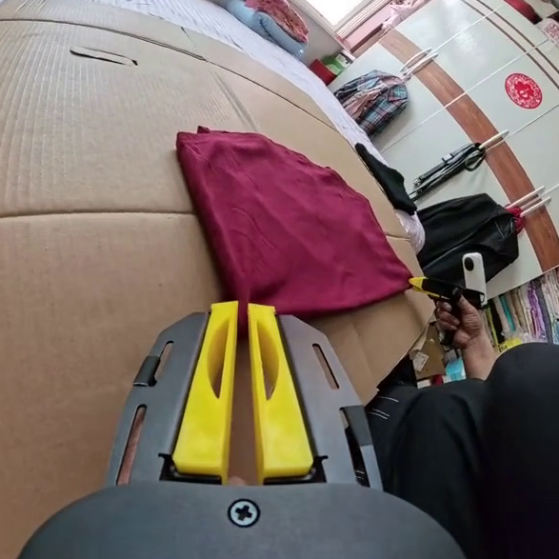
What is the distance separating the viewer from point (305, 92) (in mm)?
1638

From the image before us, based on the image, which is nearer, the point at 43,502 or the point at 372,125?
the point at 43,502

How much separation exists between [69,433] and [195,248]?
0.27 m

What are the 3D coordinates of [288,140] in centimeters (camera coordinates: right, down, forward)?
(3.9, -45.8, 83.4)

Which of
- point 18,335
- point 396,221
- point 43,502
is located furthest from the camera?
point 396,221

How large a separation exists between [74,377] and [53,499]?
0.11 metres

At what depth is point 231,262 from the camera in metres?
0.36

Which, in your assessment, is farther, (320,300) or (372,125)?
(372,125)

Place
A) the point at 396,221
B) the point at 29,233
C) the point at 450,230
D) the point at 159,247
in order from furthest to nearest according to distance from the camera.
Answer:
the point at 450,230
the point at 396,221
the point at 159,247
the point at 29,233

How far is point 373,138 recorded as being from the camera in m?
3.59

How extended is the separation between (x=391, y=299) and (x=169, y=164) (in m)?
0.71

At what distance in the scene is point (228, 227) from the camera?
0.39 m

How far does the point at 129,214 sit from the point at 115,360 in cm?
18.8

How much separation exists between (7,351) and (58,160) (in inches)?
10.15

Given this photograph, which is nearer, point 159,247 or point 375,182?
point 159,247

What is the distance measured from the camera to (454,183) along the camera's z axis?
2984 mm

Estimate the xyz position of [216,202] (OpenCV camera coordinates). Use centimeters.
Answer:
(-9.2, -11.8, 39.2)

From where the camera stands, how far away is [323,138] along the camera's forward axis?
1.19 meters

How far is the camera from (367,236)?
81.2cm

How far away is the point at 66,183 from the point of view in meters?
0.26

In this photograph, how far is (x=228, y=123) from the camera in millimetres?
617

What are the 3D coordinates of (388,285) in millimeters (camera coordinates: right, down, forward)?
(326, 12, 780)

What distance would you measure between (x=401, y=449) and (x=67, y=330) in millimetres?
632
